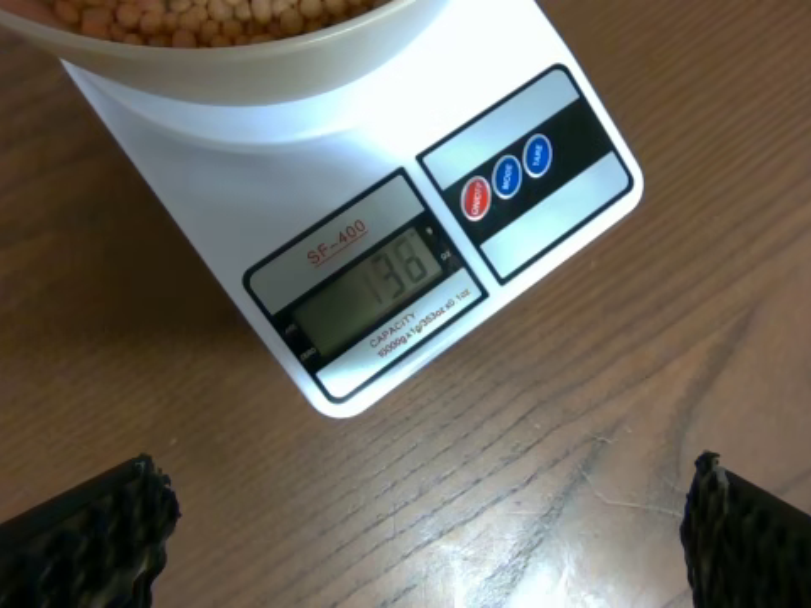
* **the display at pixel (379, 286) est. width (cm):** 2.0
